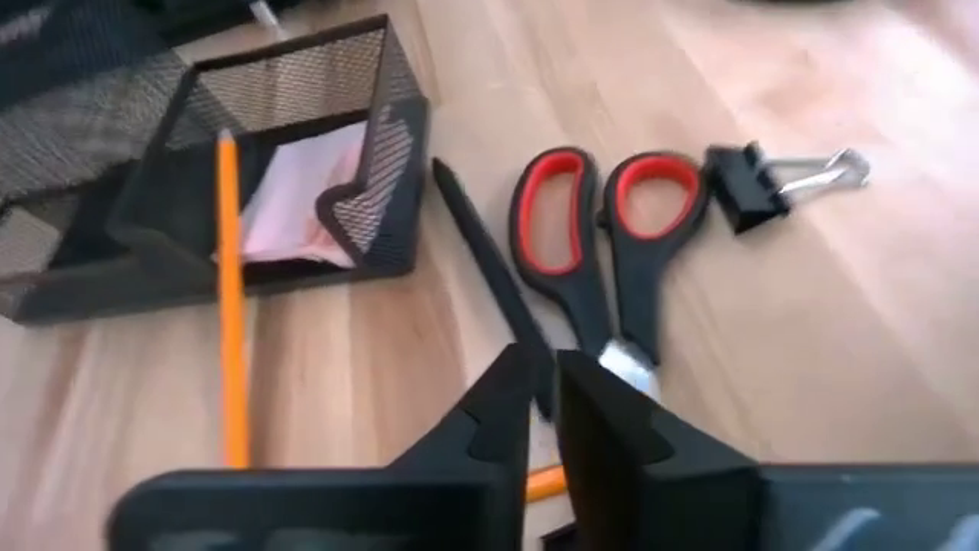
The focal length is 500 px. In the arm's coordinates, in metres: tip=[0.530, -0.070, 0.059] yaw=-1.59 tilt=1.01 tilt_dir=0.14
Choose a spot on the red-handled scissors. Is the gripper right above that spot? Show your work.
Red-handled scissors: pixel (569, 283)
Spot straight below the gripper: (579, 444)
Offset right in the picture ≈ 0.002 m
Offset up in the picture ≈ 0.054 m
Picture right, in the arm's axes = (cos(yaw), sin(yaw)) = (cos(-1.59), sin(-1.59)) = (-0.019, -1.000)
Picture up, in the arm's axes = (-sin(yaw), cos(yaw)) = (1.000, -0.019)
Move = offset right * picture right + offset up * picture up = 0.002 * (-0.019, -1.000) + 0.054 * (1.000, -0.019) = (0.054, -0.003) m
New position = tip + move = (0.530, -0.070) + (0.054, -0.003) = (0.584, -0.073) m
Length of the move = sqrt(0.054^2 + (-0.003)^2) = 0.054 m
Lined up (within 0.02 m)? 0.054 >= 0.02, so no
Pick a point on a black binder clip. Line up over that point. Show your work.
Black binder clip: pixel (756, 199)
Spot straight below the gripper: (579, 444)
Offset right in the picture ≈ 0.071 m
Offset up in the picture ≈ 0.076 m
Picture right, in the arm's axes = (cos(yaw), sin(yaw)) = (cos(-1.59), sin(-1.59)) = (-0.019, -1.000)
Picture up, in the arm's axes = (-sin(yaw), cos(yaw)) = (1.000, -0.019)
Move = offset right * picture right + offset up * picture up = 0.071 * (-0.019, -1.000) + 0.076 * (1.000, -0.019) = (0.075, -0.072) m
New position = tip + move = (0.530, -0.070) + (0.075, -0.072) = (0.605, -0.142) m
Length of the move = sqrt(0.075^2 + (-0.072)^2) = 0.104 m
Lined up before the move (within 0.02 m)? 0.104 >= 0.02, so no
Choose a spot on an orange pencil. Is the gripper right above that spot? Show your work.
Orange pencil: pixel (230, 239)
Spot straight below the gripper: (579, 444)
Offset right in the picture ≈ -0.131 m
Offset up in the picture ≈ 0.081 m
Picture right, in the arm's axes = (cos(yaw), sin(yaw)) = (cos(-1.59), sin(-1.59)) = (-0.019, -1.000)
Picture up, in the arm's axes = (-sin(yaw), cos(yaw)) = (1.000, -0.019)
Move = offset right * picture right + offset up * picture up = -0.131 * (-0.019, -1.000) + 0.081 * (1.000, -0.019) = (0.083, 0.129) m
New position = tip + move = (0.530, -0.070) + (0.083, 0.129) = (0.613, 0.059) m
Length of the move = sqrt(0.083^2 + 0.129^2) = 0.153 m
Lined up (within 0.02 m)? 0.153 >= 0.02, so no
